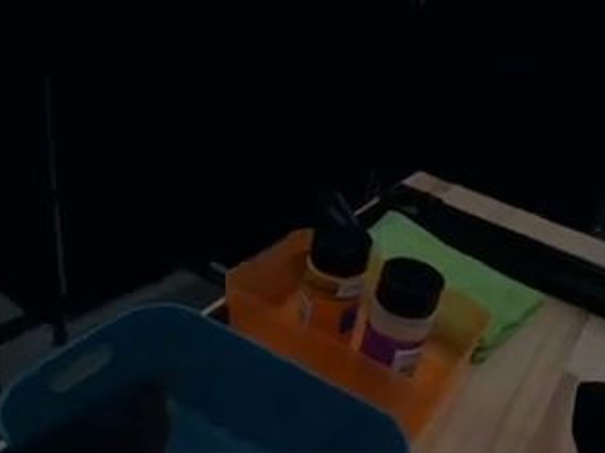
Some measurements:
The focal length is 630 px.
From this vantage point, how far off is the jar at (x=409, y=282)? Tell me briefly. The range from the camera to the jar at (x=409, y=282) is 43.5 centimeters.
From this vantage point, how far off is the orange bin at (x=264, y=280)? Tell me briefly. The range from the camera to the orange bin at (x=264, y=280) is 52.2 centimeters.
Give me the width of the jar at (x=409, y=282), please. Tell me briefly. Width-wise, the jar at (x=409, y=282) comes in at 4.5 centimeters.
